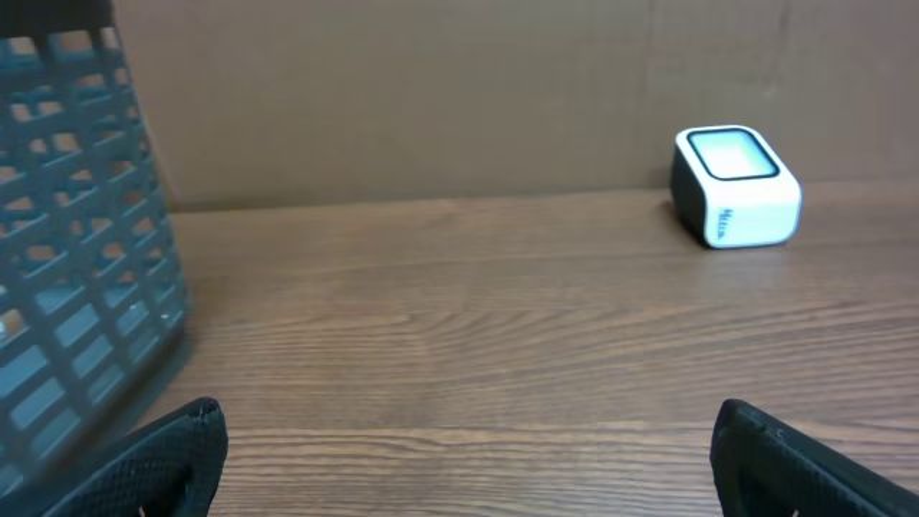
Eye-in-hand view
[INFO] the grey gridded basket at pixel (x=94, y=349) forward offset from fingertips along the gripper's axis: 15.1cm
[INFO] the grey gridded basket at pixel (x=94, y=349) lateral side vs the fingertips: Left
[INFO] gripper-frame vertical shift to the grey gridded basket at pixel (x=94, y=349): Down: 9.6cm
